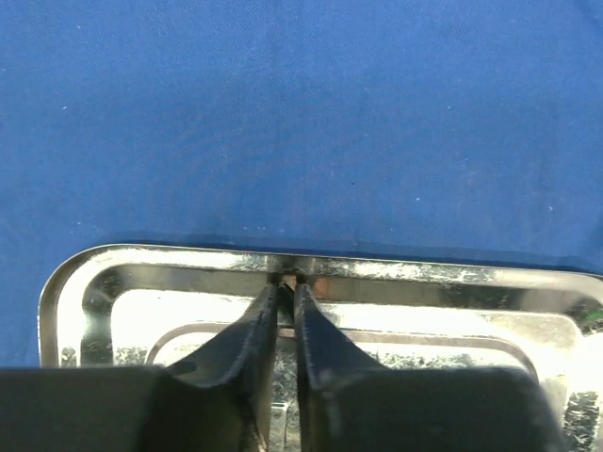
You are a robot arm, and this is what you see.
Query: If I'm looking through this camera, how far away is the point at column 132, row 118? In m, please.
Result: 0.135 meters
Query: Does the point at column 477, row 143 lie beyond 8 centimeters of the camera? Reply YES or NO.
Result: YES
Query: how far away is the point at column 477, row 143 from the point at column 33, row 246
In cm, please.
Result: 17.8 centimeters
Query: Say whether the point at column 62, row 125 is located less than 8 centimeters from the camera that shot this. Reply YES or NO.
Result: NO
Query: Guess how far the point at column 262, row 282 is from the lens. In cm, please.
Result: 14.8 centimeters
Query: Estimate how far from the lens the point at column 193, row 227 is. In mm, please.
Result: 144 millimeters
